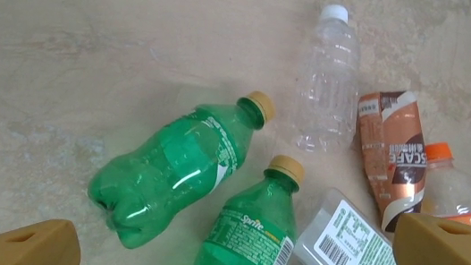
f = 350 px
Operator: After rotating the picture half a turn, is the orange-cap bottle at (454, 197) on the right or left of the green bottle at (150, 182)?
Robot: left
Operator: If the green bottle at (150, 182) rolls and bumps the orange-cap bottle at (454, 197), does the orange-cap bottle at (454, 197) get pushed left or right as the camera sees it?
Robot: right
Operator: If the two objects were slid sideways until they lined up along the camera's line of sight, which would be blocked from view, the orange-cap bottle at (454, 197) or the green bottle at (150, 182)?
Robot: the orange-cap bottle
